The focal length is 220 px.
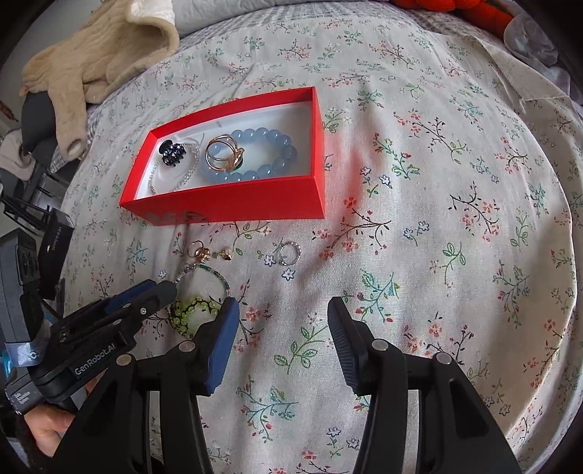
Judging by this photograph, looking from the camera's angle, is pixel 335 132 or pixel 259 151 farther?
pixel 335 132

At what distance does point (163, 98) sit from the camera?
359 millimetres

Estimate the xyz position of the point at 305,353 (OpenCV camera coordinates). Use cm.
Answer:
(1.4, 7.2, 13.9)

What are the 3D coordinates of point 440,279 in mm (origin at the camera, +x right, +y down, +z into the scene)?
(111, 23, 131)

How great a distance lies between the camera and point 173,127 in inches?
7.41

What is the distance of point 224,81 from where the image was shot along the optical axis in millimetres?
309

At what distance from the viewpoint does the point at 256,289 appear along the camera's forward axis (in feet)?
0.547

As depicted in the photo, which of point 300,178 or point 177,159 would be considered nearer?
point 300,178

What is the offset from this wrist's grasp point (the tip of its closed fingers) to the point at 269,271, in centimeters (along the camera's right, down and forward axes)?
(-1.3, -1.8, 4.0)

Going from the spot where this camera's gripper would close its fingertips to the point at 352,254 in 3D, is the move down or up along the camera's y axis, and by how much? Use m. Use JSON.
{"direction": "up", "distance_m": 0.031}

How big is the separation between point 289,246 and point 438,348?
0.137 metres

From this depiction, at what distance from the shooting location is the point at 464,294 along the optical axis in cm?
12.2

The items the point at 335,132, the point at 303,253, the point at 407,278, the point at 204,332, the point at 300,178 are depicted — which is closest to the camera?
the point at 204,332

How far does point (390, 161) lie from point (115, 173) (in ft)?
1.327

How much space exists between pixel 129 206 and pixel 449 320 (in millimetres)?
279

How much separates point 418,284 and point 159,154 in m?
0.268

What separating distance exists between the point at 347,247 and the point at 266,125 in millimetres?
114

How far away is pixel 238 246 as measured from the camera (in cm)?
18.0

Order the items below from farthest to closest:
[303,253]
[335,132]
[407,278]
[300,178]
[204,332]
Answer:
[335,132], [303,253], [407,278], [300,178], [204,332]

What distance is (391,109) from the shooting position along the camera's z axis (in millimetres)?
181

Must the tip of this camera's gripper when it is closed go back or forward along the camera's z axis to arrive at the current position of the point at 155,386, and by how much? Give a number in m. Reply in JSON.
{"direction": "back", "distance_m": 0.070}

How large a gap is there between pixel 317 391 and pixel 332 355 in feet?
0.089

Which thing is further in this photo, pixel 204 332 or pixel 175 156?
pixel 175 156

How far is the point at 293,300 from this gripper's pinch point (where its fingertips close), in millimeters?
28

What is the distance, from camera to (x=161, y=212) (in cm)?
18.0

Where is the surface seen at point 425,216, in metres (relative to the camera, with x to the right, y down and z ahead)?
(0.108, -0.024, 0.148)

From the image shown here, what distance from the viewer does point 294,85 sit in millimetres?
224
